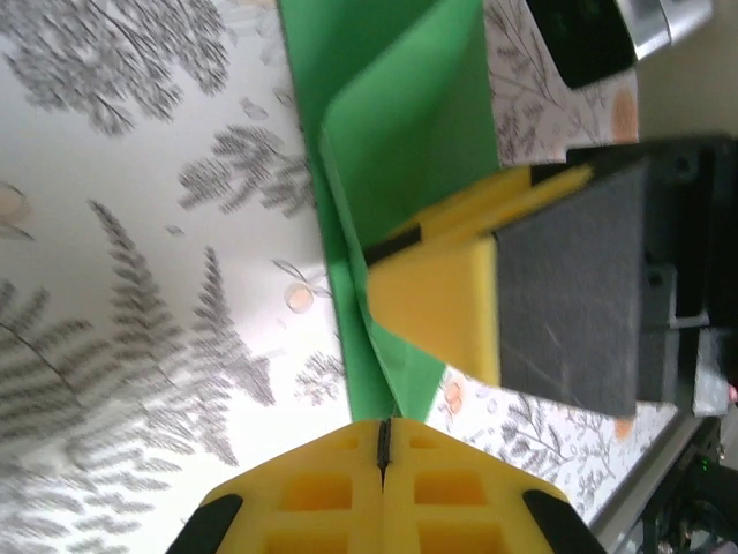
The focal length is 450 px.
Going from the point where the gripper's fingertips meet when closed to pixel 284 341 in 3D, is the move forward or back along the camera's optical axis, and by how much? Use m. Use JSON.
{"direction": "forward", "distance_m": 0.041}

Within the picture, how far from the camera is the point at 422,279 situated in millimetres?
109

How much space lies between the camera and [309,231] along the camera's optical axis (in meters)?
0.138

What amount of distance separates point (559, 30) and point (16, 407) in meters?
0.173

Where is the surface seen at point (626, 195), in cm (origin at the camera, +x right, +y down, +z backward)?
(5.3, -1.7, -9.3)

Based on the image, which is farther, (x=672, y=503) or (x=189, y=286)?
(x=672, y=503)

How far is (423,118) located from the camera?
155 mm

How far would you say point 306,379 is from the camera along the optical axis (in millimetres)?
141

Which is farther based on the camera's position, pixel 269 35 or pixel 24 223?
pixel 269 35

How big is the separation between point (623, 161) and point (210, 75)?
102mm

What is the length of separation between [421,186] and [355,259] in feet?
0.141

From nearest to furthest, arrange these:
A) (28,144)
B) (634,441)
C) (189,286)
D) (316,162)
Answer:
1. (28,144)
2. (189,286)
3. (316,162)
4. (634,441)

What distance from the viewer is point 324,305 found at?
14.4 centimetres

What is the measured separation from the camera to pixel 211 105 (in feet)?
0.379

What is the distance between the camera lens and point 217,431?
12.3 cm

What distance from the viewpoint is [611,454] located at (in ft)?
1.030

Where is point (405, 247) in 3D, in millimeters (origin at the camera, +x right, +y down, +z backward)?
(10, -10, -144)

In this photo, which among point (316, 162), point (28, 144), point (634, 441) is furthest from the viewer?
point (634, 441)

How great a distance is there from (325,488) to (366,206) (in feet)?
0.313

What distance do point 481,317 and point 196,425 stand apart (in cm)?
8.0

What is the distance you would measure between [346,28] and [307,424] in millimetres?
125

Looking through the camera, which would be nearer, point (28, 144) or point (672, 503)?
point (28, 144)

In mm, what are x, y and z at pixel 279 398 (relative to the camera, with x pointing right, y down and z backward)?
(-28, 36, -135)

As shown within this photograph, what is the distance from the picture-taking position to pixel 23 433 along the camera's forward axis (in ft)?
0.311

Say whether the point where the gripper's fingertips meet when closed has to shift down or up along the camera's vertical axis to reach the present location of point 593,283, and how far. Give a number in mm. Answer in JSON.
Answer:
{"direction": "up", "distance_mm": 33}

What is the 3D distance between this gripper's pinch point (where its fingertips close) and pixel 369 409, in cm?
6.6

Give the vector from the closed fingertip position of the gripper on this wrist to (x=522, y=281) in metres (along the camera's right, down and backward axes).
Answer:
(0.031, -0.034, -0.004)
